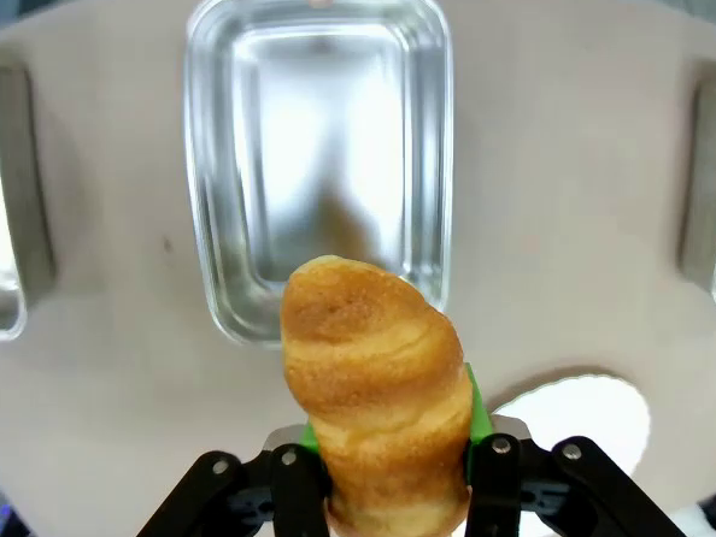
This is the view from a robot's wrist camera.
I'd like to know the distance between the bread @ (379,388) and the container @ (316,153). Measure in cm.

18.1 centimetres

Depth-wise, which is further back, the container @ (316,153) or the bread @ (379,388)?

the container

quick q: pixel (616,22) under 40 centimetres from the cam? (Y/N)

Y

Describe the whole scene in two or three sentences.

A black gripper with green parts is holding a browned, ridged bread roll at the bottom of the view. Beyond it, a rectangular silver tray sits on a pale beige surface, with parts of other metal objects at the left and right edges. A white piece with a scalloped edge lies at the lower right, partly hidden by the gripper.

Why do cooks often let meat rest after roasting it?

Resting helps the meat keep more of its juices when it is cut.

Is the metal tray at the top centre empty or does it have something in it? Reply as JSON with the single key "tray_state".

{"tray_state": "empty"}

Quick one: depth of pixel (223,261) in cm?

25.1 centimetres

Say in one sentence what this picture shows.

A gripper holds a golden-brown, spiral-shaped bread roll above a pale surface, close to a shiny metal tray.

